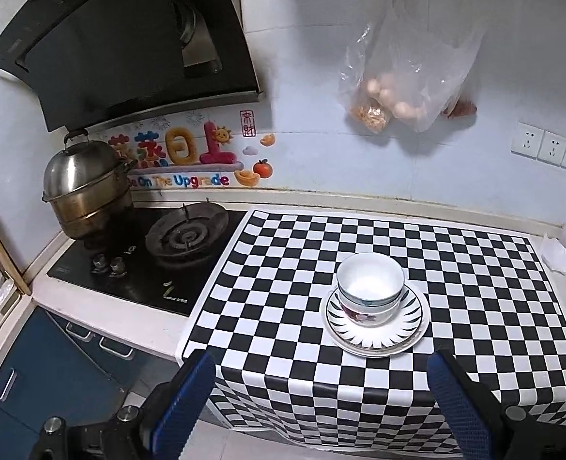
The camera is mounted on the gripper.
(1) Is the gap between the camera and the spot at pixel <334, 449> smaller than 1000 mm?
[A] Yes [B] No
Solution: A
(2) What's the depth of the spot at pixel <317, 361> in this frame?
[A] 848 mm [B] 467 mm
Solution: B
(3) Where along the depth axis is the spot at pixel <483, 344>, counting from the camera?
[A] 276 mm [B] 433 mm
Solution: B
(4) What depth would a depth sensor at the camera report for the spot at pixel <123, 272>?
[A] 697 mm [B] 407 mm
Solution: A
